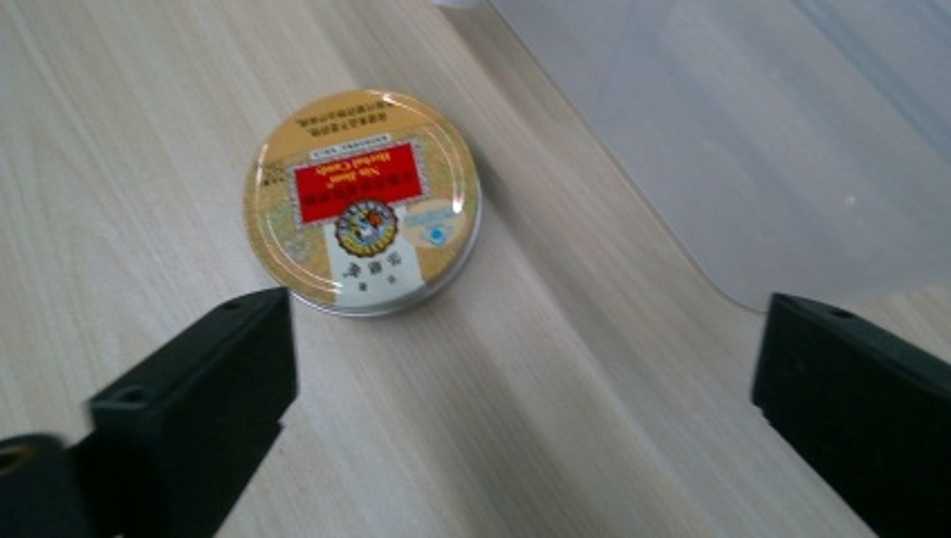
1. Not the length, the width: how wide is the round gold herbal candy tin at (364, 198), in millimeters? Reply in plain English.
For the round gold herbal candy tin at (364, 198), the width is 69 millimeters.
